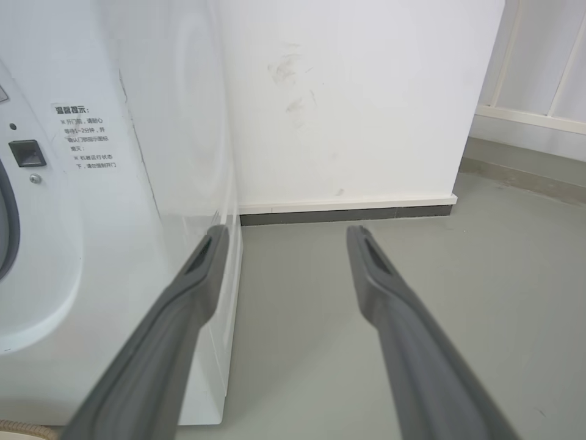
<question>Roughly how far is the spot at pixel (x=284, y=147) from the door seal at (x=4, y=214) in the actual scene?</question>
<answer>About 0.685 m</answer>
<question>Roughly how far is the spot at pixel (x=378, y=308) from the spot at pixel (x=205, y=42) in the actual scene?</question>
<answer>About 0.545 m</answer>
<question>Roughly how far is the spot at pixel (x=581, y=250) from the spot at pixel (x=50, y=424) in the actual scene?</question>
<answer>About 1.301 m</answer>
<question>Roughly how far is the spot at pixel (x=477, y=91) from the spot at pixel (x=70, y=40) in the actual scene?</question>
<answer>About 0.922 m</answer>
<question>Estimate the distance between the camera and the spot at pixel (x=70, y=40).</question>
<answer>About 0.179 m</answer>
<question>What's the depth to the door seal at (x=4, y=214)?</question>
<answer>About 0.263 m</answer>
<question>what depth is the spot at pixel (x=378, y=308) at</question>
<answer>About 0.086 m</answer>
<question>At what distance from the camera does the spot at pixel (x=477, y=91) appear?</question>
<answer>About 0.808 m</answer>
